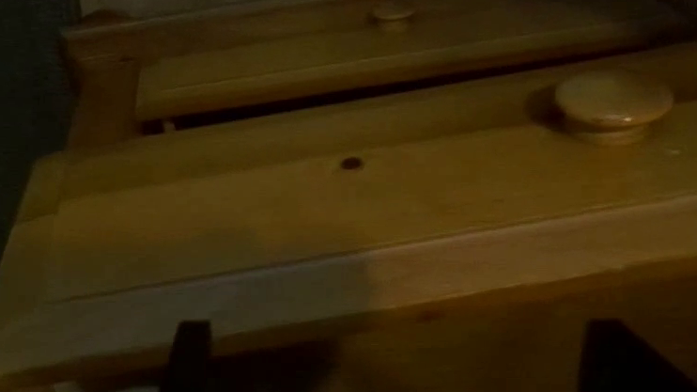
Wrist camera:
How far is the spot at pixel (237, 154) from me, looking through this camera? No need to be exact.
33 centimeters.

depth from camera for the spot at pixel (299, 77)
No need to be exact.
Roughly 64 centimeters from the viewpoint.

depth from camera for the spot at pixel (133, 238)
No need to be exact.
28 centimeters or so.

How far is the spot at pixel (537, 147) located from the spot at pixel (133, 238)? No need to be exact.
It's about 18 centimeters.

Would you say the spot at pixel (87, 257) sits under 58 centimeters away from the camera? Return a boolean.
true

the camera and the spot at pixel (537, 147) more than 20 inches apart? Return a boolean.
false

